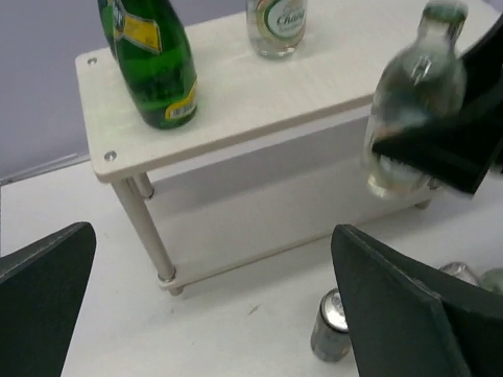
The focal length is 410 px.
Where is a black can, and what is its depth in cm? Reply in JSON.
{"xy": [331, 339], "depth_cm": 51.1}
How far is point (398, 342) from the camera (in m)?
0.092
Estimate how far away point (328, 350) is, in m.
0.544
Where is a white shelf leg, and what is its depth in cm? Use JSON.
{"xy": [126, 190], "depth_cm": 43.1}
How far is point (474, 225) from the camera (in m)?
0.698
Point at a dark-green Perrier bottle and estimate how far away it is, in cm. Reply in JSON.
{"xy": [152, 49], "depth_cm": 33.5}
